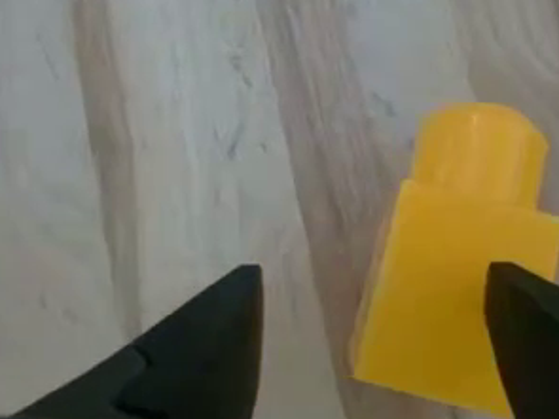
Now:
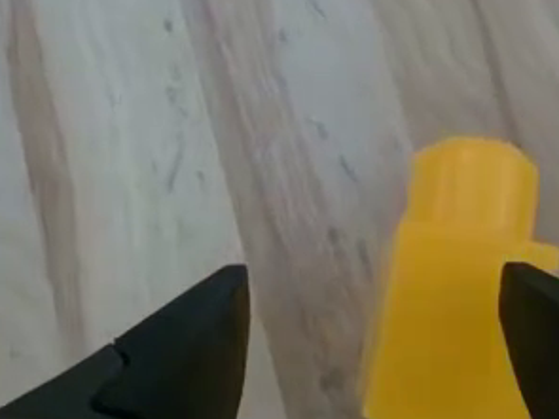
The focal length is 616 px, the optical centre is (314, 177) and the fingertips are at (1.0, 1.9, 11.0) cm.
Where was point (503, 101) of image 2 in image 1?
out of view
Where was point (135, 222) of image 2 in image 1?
[195, 189]
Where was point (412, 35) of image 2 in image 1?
[484, 13]
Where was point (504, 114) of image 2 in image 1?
out of view
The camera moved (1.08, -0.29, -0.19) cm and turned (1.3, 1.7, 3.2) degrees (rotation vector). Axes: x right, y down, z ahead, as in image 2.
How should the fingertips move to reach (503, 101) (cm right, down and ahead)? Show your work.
In image 1: out of view, so can't triangulate
Depth ≈ 15.3 cm
Right of the camera = (x − centre x) × depth / focal length = (503 − 314) × 15.3 / 616 = 4.7 cm
Down from the camera = (y − centre y) × depth / focal length = (101 − 177) × 15.3 / 616 = -1.9 cm
From the fingertips = (right, down, depth) − fingertips = (4.7, -1.9, 15.3) − (1.0, 1.9, 11.0) = (3.7, -3.8, 4.3) cm
If I closed now, would that point be between the fingertips? no
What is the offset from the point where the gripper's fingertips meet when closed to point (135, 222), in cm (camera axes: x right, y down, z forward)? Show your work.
In image 1: (195, 189)
Lens distortion: small
Without the rotation = (195, 189) rotated by (-1.3, -1.7, -3.2) degrees = (177, 210)
Parallax in x = 177 − 135 = 42 px
Pixels from centre = 177 − 314 = -137 px
Depth = (focal length × move right − pixels from centre × move ahead) / parallax = (616 × 1.08 − (-137) × (-0.19)) / 42 = (665.28 − 26.03) / 42 = 639.25 / 42 = 15.2 cm
Right of the camera = (x − centre x) × depth / focal length = (135 − 314) × 15.2 / 616 = -4.4 cm
Down from the camera = (y − centre y) × depth / focal length = (222 − 177) × 15.2 / 616 = 1.1 cm
From the fingertips = (right, down, depth) − fingertips = (-4.4, 1.1, 15.2) − (1.0, 1.9, 11.0) = (-5.4, -0.8, 4.2) cm
If I closed now, would that point be between the fingertips? no
